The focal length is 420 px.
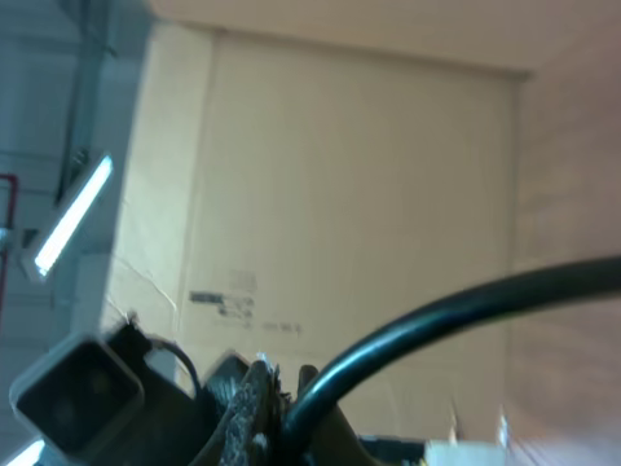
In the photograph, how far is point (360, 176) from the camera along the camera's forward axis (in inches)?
34.91

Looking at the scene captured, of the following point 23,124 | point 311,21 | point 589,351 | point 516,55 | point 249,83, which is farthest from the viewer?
point 23,124

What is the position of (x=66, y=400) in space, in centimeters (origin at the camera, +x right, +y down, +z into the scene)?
(-10.9, 7.5, 18.2)

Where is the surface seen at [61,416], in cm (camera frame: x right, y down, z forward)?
(-10.9, 8.0, 17.9)

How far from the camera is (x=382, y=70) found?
2.970 ft

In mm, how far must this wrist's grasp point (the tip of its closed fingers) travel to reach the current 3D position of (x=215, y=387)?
109

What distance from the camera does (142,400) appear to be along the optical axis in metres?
0.19

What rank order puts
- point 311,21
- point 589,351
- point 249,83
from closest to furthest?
point 589,351 → point 311,21 → point 249,83

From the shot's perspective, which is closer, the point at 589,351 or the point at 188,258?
the point at 589,351

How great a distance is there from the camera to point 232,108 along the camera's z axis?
85.8 cm

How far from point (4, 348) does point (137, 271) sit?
303.6 cm

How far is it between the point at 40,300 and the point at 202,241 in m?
2.94

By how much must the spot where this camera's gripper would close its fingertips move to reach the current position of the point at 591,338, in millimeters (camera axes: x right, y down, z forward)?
(427, 124, 550)

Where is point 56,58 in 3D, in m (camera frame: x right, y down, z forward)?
(-1.934, -1.325, 3.084)

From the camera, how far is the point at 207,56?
85.7 cm

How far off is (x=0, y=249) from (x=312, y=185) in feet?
10.53

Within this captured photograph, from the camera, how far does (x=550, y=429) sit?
71.8 cm

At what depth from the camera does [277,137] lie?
2.846ft

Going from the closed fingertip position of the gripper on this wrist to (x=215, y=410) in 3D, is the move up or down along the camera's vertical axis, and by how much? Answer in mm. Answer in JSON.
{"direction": "down", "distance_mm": 49}

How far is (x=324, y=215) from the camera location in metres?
0.87

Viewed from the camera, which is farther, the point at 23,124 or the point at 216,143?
the point at 23,124

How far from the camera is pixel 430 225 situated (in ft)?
2.93

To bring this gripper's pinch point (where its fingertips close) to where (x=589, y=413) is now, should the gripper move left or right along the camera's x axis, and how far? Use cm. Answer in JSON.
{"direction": "right", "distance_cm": 42.0}

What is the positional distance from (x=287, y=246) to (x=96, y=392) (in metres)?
0.68

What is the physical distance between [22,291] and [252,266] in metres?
3.06

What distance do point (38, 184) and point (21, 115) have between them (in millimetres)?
523

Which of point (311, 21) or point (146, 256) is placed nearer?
point (311, 21)
